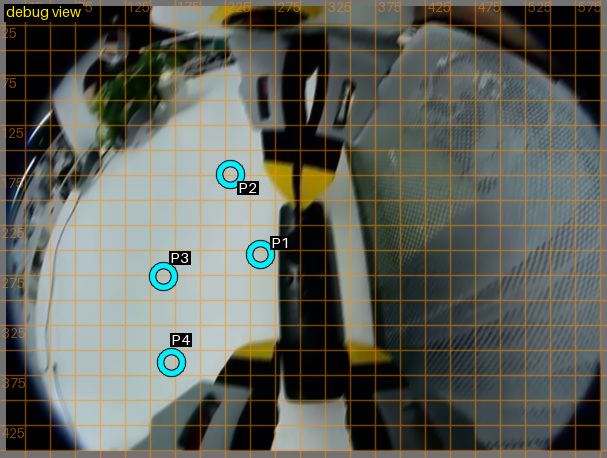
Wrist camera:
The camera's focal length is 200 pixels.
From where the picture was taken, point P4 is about one hundred eleven millimetres away.
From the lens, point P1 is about one hundred fifty-eight millimetres away.
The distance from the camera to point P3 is one hundred forty-seven millimetres.
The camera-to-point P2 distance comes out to two hundred five millimetres.
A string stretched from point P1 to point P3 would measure one hundred five millimetres.
